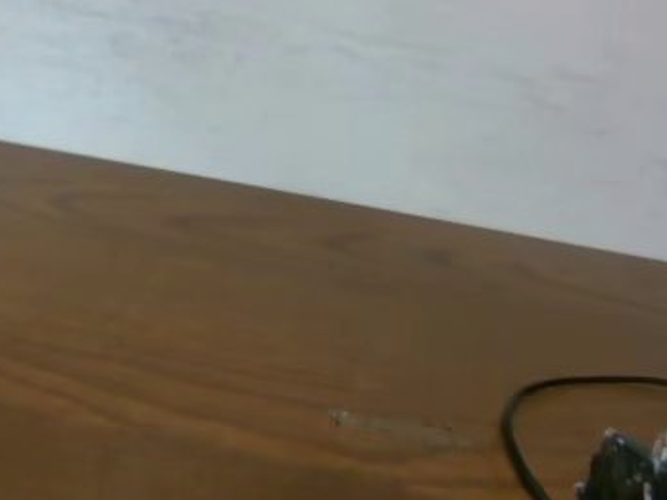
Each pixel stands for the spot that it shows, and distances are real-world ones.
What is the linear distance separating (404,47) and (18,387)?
0.417 metres

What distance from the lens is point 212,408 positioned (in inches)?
13.49

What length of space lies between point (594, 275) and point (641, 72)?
176 mm

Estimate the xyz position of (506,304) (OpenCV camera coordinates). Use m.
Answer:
(0.133, 0.044, 0.505)

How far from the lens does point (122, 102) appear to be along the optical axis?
1.950 feet

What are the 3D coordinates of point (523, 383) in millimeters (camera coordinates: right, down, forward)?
(122, 87, 419)

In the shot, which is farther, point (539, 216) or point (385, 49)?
point (539, 216)

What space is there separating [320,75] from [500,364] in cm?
30.1

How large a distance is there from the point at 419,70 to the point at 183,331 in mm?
322

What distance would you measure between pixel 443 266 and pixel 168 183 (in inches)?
10.66

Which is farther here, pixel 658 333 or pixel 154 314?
pixel 658 333

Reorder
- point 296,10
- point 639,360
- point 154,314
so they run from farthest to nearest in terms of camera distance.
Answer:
point 296,10
point 639,360
point 154,314

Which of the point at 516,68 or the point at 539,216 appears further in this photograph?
the point at 539,216

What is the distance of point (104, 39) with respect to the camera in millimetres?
568

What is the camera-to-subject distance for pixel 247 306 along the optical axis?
1.439ft

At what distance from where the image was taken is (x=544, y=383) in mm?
420

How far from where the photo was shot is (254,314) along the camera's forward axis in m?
0.431

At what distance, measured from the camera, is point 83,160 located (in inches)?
24.06

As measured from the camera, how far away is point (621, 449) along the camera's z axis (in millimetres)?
91

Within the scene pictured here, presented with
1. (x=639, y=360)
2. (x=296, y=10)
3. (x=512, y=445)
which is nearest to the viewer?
(x=512, y=445)

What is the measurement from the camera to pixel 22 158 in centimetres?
59.0

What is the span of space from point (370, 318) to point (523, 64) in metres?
0.271

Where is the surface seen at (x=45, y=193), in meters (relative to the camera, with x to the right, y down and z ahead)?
(-0.258, -0.051, 0.534)
